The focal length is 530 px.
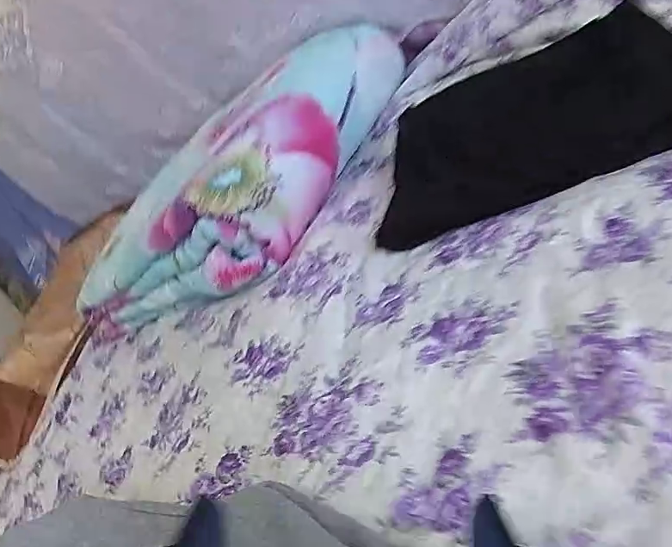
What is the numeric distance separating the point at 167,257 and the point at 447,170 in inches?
12.72

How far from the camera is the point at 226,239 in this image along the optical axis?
0.50 m

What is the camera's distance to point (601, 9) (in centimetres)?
46.9

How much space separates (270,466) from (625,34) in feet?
1.37

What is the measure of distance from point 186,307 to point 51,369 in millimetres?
322

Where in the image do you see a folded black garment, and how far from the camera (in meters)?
(551, 127), 0.366 meters

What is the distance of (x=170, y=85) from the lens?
89.5 cm

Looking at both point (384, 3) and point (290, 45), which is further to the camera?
point (290, 45)

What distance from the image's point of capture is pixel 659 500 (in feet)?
0.49

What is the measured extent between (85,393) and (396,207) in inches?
18.26

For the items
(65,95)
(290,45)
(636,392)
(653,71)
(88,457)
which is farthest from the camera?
(65,95)

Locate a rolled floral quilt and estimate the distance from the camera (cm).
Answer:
(240, 197), 48.4 cm

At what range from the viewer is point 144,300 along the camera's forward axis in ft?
2.11

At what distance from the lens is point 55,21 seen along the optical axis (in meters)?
0.83

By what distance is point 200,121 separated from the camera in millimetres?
948

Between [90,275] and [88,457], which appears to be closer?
[88,457]

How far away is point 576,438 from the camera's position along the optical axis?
196 millimetres

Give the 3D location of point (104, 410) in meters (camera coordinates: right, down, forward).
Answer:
(-0.259, 0.143, 0.536)

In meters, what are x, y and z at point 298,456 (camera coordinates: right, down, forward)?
(-0.023, 0.107, 0.300)
